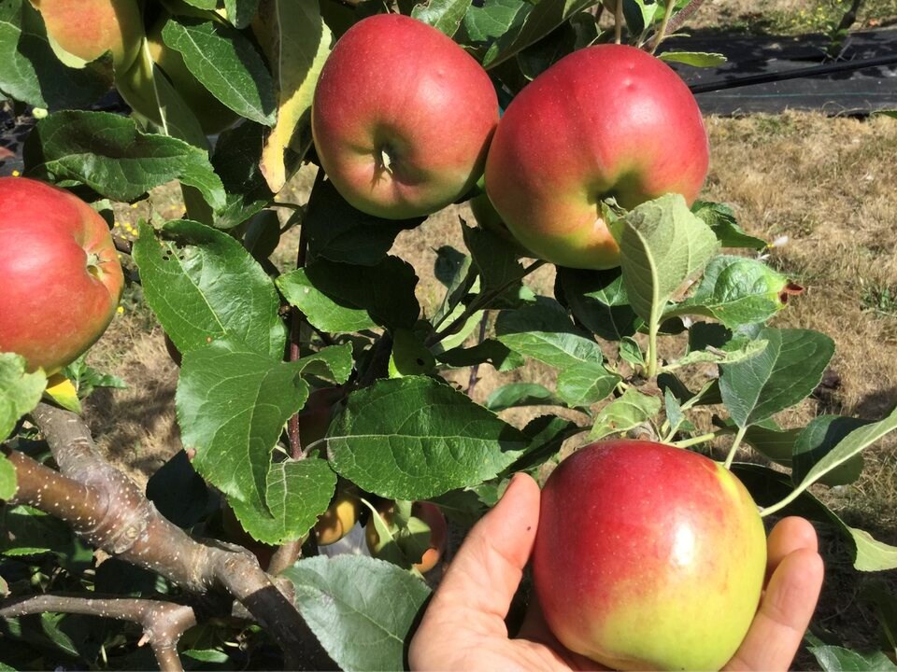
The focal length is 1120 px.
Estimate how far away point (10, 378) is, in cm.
38.2
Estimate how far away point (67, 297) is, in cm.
40.6
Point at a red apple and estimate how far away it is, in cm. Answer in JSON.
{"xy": [592, 151], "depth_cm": 40.9}
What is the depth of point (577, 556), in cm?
42.8
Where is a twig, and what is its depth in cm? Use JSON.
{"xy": [295, 351], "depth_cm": 48.4}
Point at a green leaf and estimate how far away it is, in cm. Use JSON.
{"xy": [115, 157], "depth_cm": 43.0}
